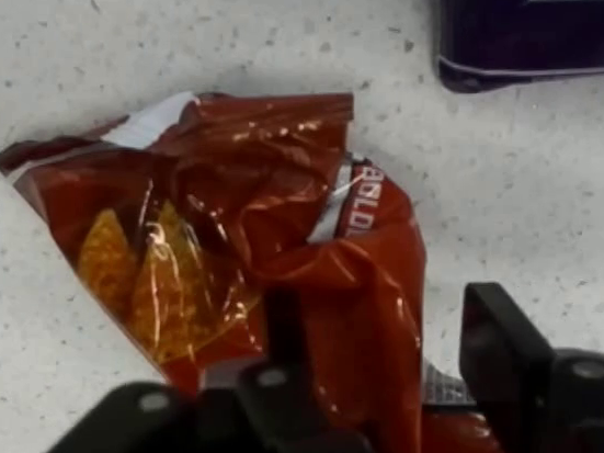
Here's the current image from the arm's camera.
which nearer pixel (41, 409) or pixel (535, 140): pixel (535, 140)
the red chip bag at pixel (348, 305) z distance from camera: 18cm
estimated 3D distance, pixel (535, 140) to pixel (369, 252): 5cm
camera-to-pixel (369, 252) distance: 18cm
